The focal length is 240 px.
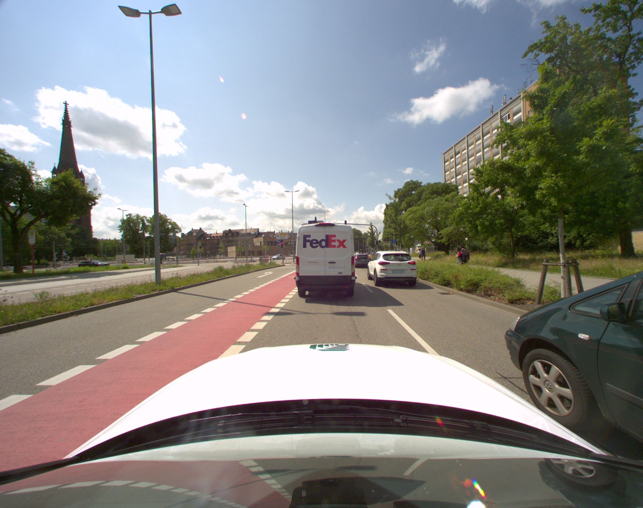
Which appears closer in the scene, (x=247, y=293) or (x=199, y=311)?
(x=199, y=311)

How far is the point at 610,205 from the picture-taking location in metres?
12.3

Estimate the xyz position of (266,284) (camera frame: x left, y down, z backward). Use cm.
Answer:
(301, 158, -1204)

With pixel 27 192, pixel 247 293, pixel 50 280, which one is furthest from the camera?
pixel 27 192

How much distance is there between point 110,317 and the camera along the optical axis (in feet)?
19.4

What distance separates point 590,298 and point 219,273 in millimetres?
16306

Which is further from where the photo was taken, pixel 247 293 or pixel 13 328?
pixel 247 293

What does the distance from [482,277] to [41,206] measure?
3351 centimetres

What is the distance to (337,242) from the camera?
25.5 feet

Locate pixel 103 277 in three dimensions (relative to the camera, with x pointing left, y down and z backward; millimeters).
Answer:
(18564, 2032, -20107)

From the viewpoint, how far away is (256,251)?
78.9 meters

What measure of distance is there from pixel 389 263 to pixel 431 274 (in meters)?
2.47

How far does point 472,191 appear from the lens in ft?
59.2

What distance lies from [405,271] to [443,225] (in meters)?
22.2

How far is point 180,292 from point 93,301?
2.86 m

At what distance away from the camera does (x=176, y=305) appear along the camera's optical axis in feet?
24.0

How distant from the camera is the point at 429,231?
30.5 m

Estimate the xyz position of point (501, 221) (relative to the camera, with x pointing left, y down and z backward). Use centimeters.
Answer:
(-1142, -199, -1566)

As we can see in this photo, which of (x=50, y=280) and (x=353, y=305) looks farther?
(x=50, y=280)

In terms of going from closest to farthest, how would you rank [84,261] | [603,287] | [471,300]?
[603,287] < [471,300] < [84,261]

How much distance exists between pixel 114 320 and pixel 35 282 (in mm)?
17810

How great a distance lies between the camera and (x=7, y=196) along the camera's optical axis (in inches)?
795

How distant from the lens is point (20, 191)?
22077 mm
